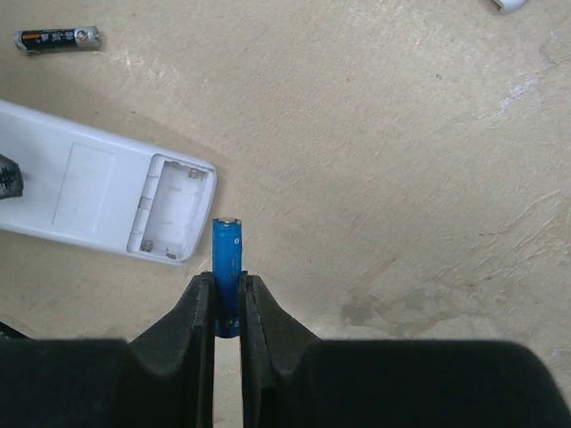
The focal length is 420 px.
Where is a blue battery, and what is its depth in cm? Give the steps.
Position in the image: (228, 244)
Edge pixels: (227, 218), (227, 337)
Span in the image = 337 − 218 = 119 px
Actual span ≈ 3.9 cm
Distance = focal length × actual span ÷ span in the image = 420 × 3.9 ÷ 119 = 13.8 cm
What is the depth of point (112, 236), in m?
0.19
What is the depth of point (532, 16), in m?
0.19
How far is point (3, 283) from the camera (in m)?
0.23
